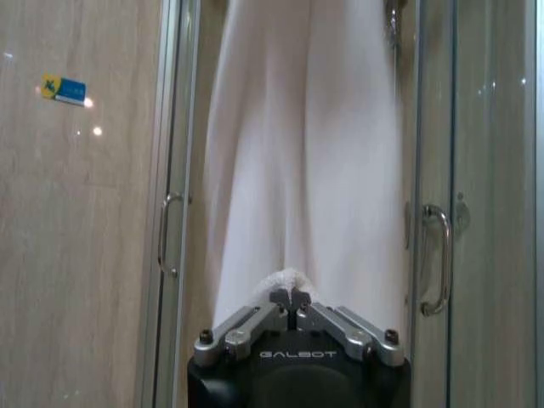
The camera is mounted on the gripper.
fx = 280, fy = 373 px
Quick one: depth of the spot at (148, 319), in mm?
958mm or so.
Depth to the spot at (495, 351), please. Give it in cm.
Around 72.0cm.
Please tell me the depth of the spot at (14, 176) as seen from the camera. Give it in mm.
Maybe 862mm.
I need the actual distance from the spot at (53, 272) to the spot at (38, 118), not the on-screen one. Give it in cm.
approx 37.8cm
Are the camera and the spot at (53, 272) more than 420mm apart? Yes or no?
yes
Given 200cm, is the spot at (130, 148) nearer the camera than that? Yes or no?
yes
